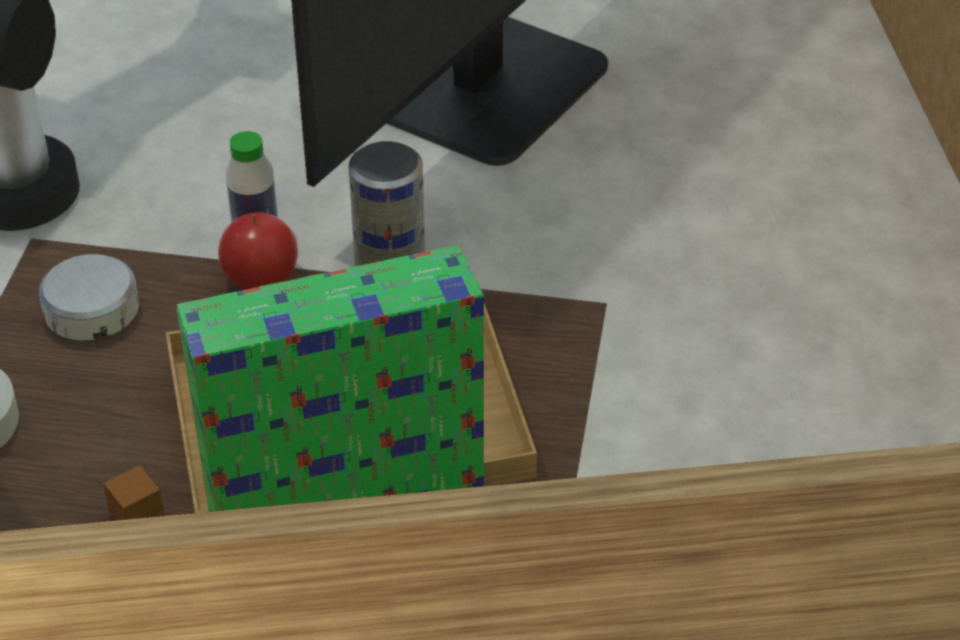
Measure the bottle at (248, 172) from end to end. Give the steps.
Physical size: about 7.6 cm
Edges: (244, 131), (253, 212)
Apparent size = sqrt((253 - 244)^2 + (212 - 131)^2) = 81 px
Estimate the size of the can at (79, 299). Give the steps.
Physical size: about 8.3 cm
Edges: (42, 307), (136, 288)
Apparent size = sqrt((136 - 42)^2 + (307 - 288)^2) = 96 px
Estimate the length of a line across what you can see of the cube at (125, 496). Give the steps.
Physical size: about 4.2 cm
Edges: (107, 500), (159, 489)
Apparent size = sqrt((159 - 107)^2 + (500 - 489)^2) = 53 px
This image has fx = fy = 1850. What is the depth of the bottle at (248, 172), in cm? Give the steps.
Distance from the camera = focal length * physical size / apparent size = 1850 * 7.6 / 81 = 173.6 cm
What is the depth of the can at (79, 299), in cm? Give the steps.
Distance from the camera = focal length * physical size / apparent size = 1850 * 8.3 / 96 = 159.9 cm
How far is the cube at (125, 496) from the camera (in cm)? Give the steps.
Distance from the camera = focal length * physical size / apparent size = 1850 * 4.2 / 53 = 146.6 cm
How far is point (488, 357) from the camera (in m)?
1.622
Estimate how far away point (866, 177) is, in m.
1.808
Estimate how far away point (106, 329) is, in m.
1.634
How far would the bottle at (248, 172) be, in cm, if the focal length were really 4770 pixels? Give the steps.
Distance from the camera = focal length * physical size / apparent size = 4770 * 7.6 / 81 = 447.6 cm
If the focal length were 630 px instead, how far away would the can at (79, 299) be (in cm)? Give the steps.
Distance from the camera = focal length * physical size / apparent size = 630 * 8.3 / 96 = 54.5 cm
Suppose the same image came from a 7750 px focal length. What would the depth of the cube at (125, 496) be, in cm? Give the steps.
Distance from the camera = focal length * physical size / apparent size = 7750 * 4.2 / 53 = 614.2 cm
